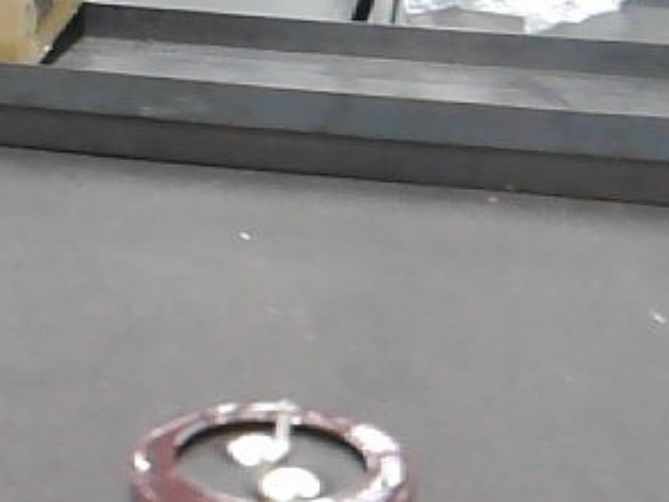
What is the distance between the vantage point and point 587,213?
92.9 centimetres

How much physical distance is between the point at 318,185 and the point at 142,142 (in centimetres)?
15.5

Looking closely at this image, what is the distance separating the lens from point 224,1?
5.321ft

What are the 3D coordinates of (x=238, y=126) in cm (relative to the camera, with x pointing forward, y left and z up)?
(94.2, 8.0, 10.3)

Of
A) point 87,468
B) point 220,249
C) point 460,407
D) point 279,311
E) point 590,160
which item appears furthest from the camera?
point 590,160

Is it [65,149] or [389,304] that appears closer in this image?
[389,304]

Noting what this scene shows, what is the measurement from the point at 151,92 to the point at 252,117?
8.5 centimetres

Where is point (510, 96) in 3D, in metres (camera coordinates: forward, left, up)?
(1.116, -0.168, 0.148)

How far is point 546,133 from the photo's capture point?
0.922 meters

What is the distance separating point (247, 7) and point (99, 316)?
93.3cm

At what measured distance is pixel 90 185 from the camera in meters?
0.922

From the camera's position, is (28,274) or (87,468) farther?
(28,274)

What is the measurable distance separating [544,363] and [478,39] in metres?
0.518

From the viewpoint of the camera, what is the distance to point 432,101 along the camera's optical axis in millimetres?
915

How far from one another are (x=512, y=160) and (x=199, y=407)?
1.257 feet

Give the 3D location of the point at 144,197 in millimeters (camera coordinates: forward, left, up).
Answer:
(909, 154, 43)

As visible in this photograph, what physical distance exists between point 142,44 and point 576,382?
2.158 feet

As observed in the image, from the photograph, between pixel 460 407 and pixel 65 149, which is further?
pixel 65 149

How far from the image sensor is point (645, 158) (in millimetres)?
929

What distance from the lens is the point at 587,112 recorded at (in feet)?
2.985

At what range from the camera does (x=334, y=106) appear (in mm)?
924

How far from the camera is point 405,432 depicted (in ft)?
2.215

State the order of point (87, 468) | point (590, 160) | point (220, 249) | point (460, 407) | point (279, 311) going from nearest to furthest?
1. point (87, 468)
2. point (460, 407)
3. point (279, 311)
4. point (220, 249)
5. point (590, 160)
